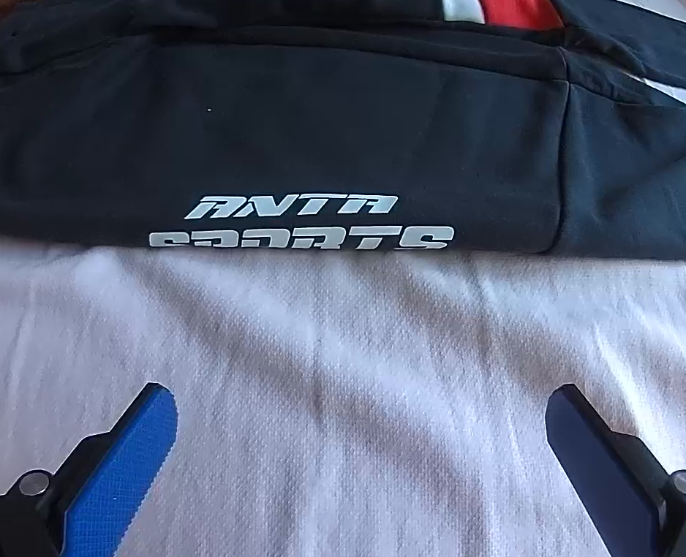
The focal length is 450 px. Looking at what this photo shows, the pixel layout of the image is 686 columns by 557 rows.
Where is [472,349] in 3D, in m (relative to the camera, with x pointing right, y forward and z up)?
(0.053, 0.177, -0.029)

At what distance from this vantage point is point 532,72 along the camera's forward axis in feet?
0.87

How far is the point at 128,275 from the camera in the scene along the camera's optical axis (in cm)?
19.9

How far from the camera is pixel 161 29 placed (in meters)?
0.28

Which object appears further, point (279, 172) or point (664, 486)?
point (279, 172)

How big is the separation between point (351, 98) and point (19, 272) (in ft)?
0.71

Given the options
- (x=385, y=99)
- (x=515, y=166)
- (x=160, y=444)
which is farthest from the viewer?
(x=385, y=99)

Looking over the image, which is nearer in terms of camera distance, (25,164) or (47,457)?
(47,457)

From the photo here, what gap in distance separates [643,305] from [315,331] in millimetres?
155

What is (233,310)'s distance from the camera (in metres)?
0.19

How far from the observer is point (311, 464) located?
157 mm

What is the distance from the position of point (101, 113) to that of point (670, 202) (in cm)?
35.5

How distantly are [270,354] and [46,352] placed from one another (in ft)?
0.37

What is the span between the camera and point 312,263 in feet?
0.66

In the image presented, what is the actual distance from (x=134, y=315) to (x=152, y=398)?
0.10 meters

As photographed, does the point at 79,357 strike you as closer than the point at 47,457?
No

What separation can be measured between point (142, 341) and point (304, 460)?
87mm

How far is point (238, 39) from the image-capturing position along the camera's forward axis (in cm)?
29.2

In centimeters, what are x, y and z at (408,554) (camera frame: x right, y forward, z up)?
(2.2, 13.9, -9.9)

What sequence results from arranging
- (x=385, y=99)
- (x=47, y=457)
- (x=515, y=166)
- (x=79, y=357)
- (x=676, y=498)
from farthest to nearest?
(x=385, y=99), (x=515, y=166), (x=79, y=357), (x=47, y=457), (x=676, y=498)

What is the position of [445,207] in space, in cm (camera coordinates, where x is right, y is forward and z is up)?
(4.4, 19.1, 3.1)

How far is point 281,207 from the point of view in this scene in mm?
197

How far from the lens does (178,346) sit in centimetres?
18.2
